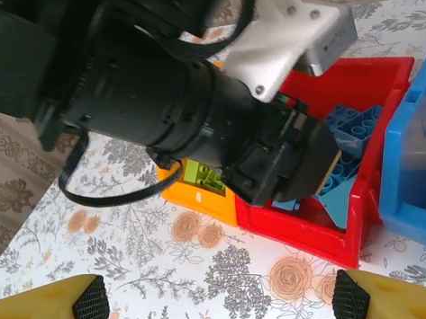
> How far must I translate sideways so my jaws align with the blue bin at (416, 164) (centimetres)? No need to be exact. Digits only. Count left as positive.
-15
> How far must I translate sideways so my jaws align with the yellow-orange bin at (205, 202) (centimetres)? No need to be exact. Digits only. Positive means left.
1
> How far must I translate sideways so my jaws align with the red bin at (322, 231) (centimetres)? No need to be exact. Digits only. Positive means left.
-9
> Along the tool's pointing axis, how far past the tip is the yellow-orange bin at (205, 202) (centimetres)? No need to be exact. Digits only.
25
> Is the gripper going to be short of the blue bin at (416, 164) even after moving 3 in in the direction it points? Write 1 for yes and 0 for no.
1
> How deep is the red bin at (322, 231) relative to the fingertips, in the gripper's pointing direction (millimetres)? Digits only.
161
